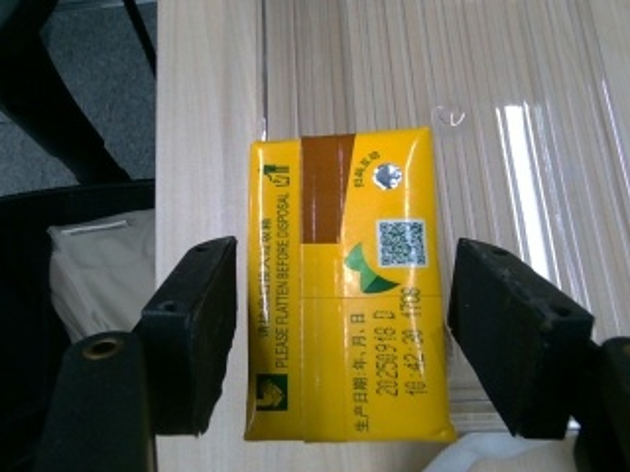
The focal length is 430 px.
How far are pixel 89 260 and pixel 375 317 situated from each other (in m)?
0.285

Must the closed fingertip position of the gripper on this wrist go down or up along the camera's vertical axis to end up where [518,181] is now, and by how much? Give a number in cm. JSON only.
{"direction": "up", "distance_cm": 3.2}

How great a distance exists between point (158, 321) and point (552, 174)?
198 millimetres

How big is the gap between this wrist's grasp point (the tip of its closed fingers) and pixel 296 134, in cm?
12.5

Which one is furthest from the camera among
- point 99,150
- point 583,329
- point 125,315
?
point 99,150

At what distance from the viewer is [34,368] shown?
263 millimetres

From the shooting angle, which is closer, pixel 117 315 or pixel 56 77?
pixel 117 315

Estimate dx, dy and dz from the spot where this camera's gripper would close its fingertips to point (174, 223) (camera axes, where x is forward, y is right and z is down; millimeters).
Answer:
(102, -77, -13)

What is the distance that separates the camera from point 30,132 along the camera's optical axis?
385 mm

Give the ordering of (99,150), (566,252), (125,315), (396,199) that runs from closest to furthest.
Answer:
(396,199)
(566,252)
(125,315)
(99,150)

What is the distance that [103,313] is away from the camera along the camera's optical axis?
29.1 centimetres

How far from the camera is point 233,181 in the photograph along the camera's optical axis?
21.7cm

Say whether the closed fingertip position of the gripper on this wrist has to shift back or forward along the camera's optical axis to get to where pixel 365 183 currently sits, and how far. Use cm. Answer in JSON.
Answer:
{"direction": "back", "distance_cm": 2.4}

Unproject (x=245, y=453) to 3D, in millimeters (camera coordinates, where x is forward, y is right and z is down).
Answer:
(185, -30, 95)

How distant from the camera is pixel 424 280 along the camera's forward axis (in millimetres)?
84

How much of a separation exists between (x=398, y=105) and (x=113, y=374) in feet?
0.645

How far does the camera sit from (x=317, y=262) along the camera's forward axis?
8.6 cm

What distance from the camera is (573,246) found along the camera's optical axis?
19.4 centimetres

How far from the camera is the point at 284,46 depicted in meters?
0.236

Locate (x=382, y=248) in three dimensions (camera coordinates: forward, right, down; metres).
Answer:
(0.085, 0.013, 0.003)

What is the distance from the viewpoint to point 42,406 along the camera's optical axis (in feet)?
0.842

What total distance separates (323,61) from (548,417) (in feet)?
0.672

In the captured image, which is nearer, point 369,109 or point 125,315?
point 369,109

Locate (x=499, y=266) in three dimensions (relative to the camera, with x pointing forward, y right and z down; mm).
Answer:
(83, 35, 6)

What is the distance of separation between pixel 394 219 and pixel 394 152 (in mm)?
15

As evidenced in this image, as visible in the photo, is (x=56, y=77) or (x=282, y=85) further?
(x=56, y=77)

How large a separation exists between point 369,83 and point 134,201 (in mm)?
281
